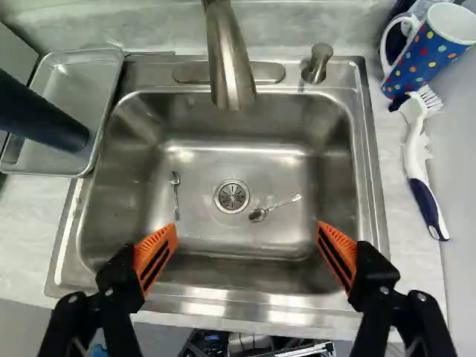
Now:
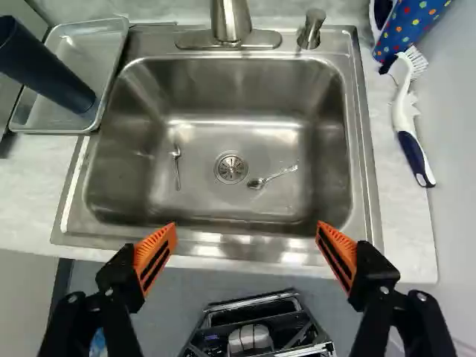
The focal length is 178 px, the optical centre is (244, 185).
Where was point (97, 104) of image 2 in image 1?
[91, 144]
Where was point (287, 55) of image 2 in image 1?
[291, 89]
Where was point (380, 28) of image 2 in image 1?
[391, 63]
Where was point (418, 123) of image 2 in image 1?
[430, 167]
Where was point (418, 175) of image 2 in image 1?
[431, 228]
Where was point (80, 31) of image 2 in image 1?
[73, 60]
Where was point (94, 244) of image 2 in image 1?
hidden
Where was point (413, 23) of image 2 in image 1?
[430, 65]
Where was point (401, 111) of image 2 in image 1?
[414, 157]
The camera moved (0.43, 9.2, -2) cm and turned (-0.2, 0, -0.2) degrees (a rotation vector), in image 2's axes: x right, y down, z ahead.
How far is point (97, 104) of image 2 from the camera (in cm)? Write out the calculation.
Match in image 1: (91, 144)
Lens distortion: small
With the camera's turn undone = (91, 144) rotated by (0.2, 0, 0.2) degrees = (91, 143)
Disparity in y = 143 - 104 = 39 px
Pixels from centre = 143 - 185 = -42 px
Depth = (focal length · move down - pixels from centre · move ahead) / disparity = (178 · 9.2 - (-42) · (-2)) / 39 = (1637.6 - 84) / 39 = 1553.6 / 39 = 39.8 cm
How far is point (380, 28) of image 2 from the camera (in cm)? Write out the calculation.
Match in image 1: (391, 63)
Lens distortion: too large to triangulate
Depth by eye ≈ 37.1 cm
